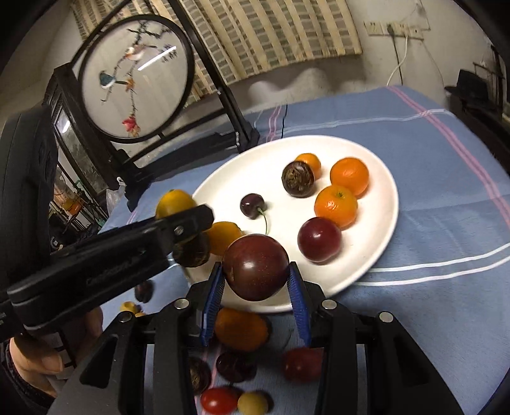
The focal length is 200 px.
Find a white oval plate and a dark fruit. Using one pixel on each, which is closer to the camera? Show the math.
White oval plate: pixel (255, 170), depth: about 29.6 cm
Dark fruit: pixel (255, 262), depth: about 10.2 cm
Comparison: 10.2 < 29.6
Closer to the camera: dark fruit
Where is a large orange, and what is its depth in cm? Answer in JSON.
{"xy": [349, 172], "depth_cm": 17.8}
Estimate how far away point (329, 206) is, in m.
0.168
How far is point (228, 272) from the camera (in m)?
0.108
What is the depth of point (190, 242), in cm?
16.0
